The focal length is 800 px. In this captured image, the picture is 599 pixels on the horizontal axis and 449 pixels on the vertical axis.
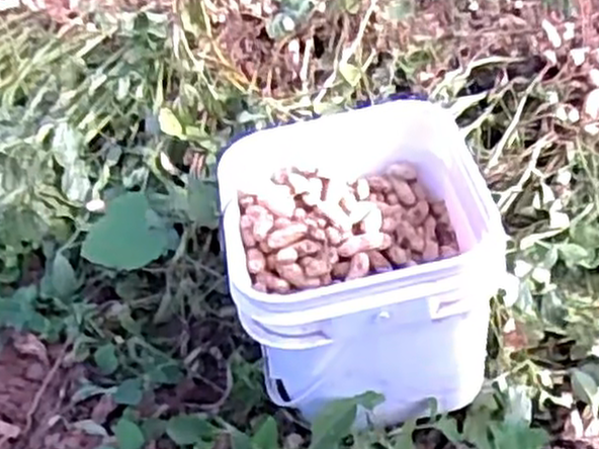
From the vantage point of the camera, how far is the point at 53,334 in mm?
764

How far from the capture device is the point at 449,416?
2.301ft

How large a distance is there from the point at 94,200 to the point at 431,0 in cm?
77.4

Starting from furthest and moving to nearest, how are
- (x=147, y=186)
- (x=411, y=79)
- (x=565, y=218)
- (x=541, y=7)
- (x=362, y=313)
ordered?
(x=541, y=7) > (x=411, y=79) > (x=147, y=186) > (x=565, y=218) > (x=362, y=313)

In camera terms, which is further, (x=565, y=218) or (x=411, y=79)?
(x=411, y=79)

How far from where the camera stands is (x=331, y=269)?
2.132 ft

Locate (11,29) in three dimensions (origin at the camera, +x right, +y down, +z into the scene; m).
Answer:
(-0.382, -0.259, 1.075)

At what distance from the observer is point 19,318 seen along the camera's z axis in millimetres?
733

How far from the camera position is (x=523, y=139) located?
32.81 inches

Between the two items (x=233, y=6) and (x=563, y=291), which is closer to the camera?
(x=563, y=291)

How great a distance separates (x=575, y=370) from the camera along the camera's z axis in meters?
0.726

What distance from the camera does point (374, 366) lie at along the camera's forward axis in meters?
0.624

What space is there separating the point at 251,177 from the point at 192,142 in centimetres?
19.6

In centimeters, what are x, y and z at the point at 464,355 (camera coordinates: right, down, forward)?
(13.4, 10.6, 64.1)

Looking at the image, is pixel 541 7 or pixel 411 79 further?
pixel 541 7

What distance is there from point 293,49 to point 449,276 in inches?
19.98

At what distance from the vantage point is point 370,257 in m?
0.657

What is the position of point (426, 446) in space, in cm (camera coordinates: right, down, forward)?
(10.9, 19.0, 67.6)

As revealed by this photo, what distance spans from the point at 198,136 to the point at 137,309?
0.654 ft

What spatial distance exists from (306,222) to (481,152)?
271mm

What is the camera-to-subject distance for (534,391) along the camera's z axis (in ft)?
2.410

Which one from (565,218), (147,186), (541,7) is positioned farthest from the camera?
(541,7)

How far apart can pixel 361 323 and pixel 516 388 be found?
22.0cm
